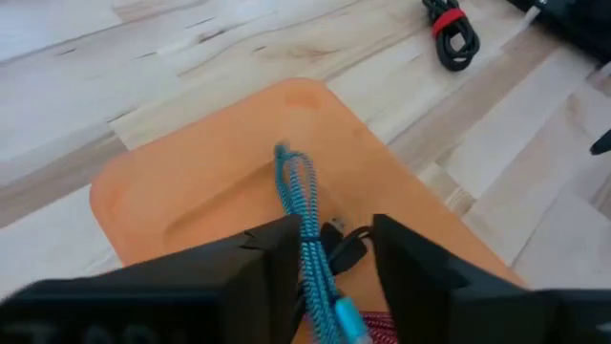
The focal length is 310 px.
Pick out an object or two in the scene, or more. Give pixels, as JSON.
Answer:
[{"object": "teal-blue cable", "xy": [305, 215]}, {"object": "maroon cable", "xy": [383, 329]}]

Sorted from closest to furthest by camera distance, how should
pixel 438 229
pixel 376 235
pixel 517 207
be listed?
pixel 376 235
pixel 438 229
pixel 517 207

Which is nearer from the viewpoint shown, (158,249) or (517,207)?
(158,249)

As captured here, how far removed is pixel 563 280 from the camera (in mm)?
217

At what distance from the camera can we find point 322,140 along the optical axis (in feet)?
0.798

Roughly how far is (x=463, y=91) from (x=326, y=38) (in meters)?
0.143

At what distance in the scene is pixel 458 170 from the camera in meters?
0.250

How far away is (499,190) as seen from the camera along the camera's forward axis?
247mm

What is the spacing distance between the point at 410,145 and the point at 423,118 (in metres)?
0.035

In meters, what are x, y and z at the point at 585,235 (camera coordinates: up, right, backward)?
(-0.047, 0.216, -0.239)

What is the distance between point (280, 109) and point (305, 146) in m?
0.041

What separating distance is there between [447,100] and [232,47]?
20.4cm

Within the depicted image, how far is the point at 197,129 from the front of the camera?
230 millimetres

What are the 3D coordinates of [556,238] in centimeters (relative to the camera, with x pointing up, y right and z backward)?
(-4.8, 18.8, -23.3)

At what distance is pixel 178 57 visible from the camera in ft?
0.859

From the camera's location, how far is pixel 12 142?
20.2 centimetres

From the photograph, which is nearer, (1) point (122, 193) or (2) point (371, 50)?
(1) point (122, 193)

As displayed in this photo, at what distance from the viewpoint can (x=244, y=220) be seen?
20.0 centimetres
